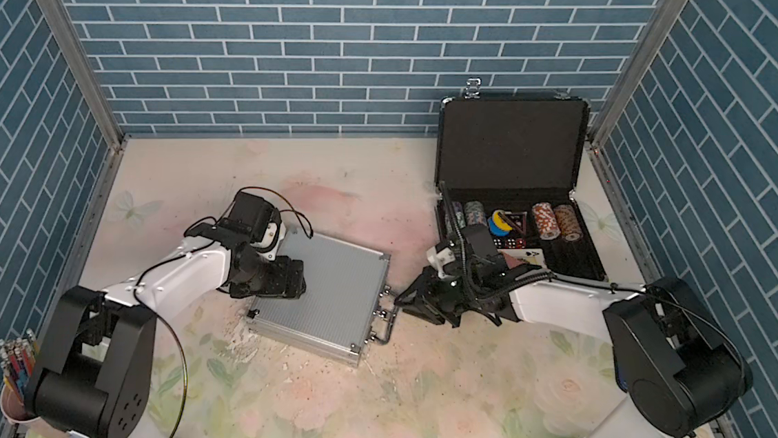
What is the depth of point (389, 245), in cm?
104.0
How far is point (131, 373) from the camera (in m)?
0.459
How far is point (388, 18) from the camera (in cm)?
102.3
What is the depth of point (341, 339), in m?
0.844
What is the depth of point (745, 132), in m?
0.824
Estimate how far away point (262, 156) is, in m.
1.194
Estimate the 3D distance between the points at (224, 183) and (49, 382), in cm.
69.0
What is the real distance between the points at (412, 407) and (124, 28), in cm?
90.9
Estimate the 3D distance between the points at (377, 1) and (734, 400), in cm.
81.8
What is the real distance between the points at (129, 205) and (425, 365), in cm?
69.6
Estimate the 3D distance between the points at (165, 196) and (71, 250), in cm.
22.4
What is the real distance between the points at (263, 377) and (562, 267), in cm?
60.8
